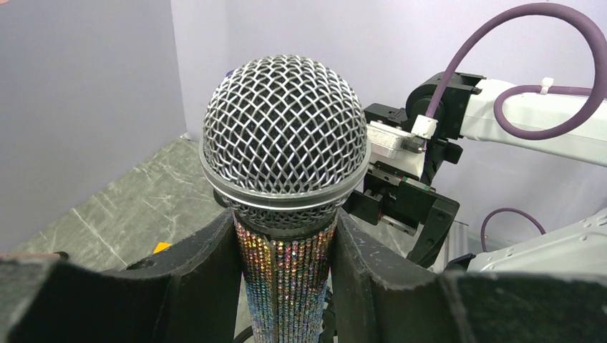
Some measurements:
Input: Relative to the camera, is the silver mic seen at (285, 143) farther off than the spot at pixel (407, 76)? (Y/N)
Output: N.
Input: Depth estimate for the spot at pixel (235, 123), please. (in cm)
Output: 7.9 cm.
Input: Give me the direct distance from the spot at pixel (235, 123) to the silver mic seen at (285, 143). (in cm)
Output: 1.4 cm.
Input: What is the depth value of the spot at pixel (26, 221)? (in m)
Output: 0.565 m.
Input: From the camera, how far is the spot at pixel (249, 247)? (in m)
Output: 0.105 m.
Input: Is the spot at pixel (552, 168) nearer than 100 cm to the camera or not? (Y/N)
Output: Y.
